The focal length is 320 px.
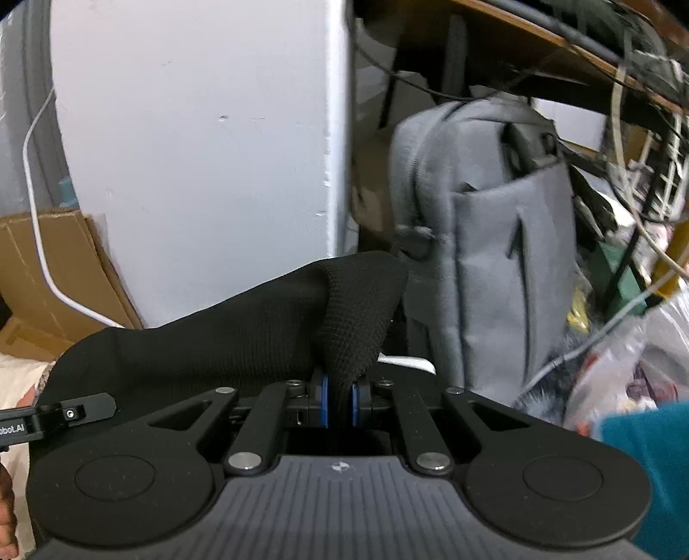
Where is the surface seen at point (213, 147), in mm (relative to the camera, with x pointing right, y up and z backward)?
(-80, 91, -174)

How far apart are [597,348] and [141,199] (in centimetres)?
52.8

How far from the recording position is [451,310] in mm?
216

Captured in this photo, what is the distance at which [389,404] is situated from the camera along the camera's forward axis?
0.09 meters

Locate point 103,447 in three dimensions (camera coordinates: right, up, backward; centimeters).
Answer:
(-5.1, -3.3, -4.8)

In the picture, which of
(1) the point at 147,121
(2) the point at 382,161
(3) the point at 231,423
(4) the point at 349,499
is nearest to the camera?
(4) the point at 349,499

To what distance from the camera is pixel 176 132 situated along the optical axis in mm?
167

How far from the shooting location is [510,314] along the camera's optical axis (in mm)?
231

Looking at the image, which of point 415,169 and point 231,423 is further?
point 415,169

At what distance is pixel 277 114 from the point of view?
160 millimetres

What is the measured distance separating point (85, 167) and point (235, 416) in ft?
0.80

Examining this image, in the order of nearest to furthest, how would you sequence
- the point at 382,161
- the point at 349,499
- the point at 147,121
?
1. the point at 349,499
2. the point at 147,121
3. the point at 382,161

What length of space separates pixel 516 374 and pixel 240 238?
25.9 cm

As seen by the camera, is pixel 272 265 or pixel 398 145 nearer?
pixel 398 145

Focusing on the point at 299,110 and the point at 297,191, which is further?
the point at 297,191

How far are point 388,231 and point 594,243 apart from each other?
0.51 m

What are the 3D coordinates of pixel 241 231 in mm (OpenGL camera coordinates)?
(-69, 42, -212)

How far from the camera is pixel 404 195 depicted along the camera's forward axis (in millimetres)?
200

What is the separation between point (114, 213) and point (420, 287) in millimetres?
249

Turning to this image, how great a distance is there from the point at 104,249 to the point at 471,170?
0.30 metres

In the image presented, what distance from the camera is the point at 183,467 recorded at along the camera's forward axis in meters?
0.05

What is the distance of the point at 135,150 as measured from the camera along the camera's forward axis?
17.4 centimetres

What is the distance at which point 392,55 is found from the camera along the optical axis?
1.740 feet
